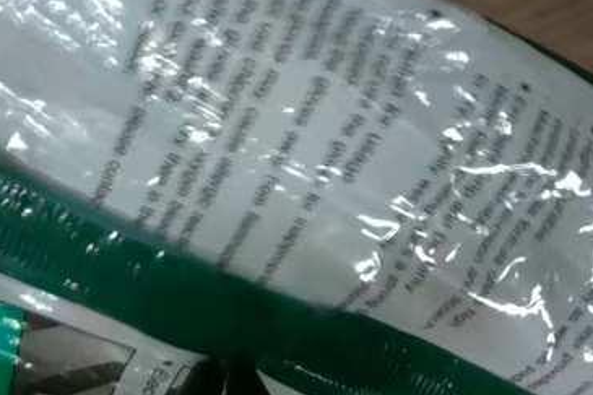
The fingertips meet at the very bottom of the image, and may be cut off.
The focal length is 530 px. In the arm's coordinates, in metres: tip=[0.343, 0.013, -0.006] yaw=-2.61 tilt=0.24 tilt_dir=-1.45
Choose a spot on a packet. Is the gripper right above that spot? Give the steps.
Packet: at (317, 132)
Where the gripper would land: (222, 383)
Offset right in the picture ≈ 0.014 m
Offset up in the picture ≈ 0.046 m
Picture right, in the arm's axes = (cos(yaw), sin(yaw)) = (cos(-2.61), sin(-2.61)) = (-0.862, -0.507)
Picture up, in the arm's axes = (-sin(yaw), cos(yaw)) = (0.507, -0.862)
Move = offset right · picture right + offset up · picture up = 0.014 · (-0.862, -0.507) + 0.046 · (0.507, -0.862) = (0.011, -0.047) m
Target = tip + move = (0.343, 0.013) + (0.011, -0.047) = (0.354, -0.034) m
Length of the move = √(0.011² + (-0.047)²) = 0.048 m
Lined up (within 0.02 m)? 0.048 ≥ 0.02, so no
